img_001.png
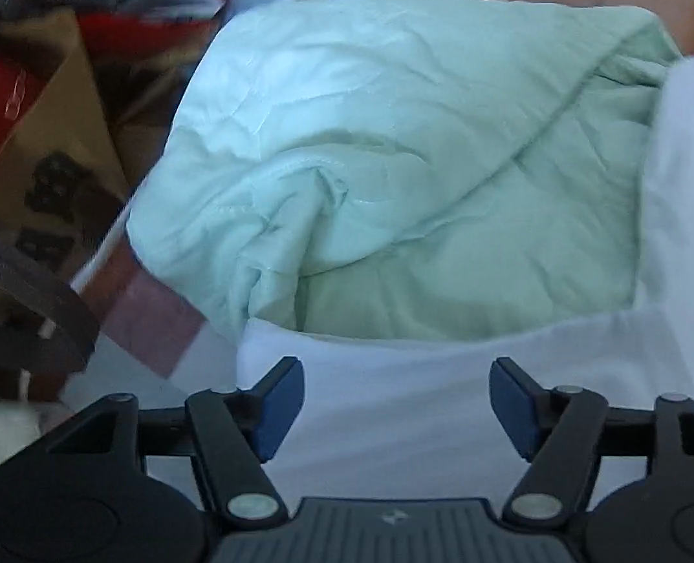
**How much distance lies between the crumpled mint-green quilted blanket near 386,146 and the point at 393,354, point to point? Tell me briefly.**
Around 0.132 m.

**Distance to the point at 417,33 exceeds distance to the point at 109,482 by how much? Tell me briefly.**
Roughly 0.258 m.

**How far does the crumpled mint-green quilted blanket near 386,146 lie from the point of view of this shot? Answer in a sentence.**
I'd say 0.298 m.

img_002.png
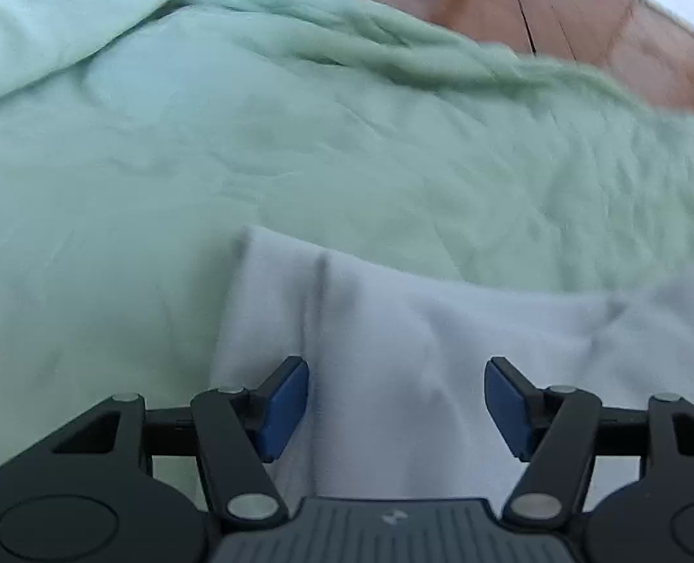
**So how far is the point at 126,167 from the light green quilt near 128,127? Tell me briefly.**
roughly 0.032 m

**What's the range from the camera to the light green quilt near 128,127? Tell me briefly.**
Estimated at 0.211 m.

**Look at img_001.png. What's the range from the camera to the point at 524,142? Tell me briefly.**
Around 0.303 m.

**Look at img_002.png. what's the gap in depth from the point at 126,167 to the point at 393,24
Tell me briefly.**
by 0.135 m

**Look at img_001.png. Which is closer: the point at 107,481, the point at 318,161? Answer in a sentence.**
The point at 107,481 is nearer.

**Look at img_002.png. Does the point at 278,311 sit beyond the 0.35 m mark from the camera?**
no

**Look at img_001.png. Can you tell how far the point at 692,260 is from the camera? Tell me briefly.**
Somewhere near 0.237 m.

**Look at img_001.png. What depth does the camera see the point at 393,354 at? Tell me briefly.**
About 0.256 m from the camera.

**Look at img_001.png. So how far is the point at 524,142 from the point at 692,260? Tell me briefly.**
Roughly 0.138 m.

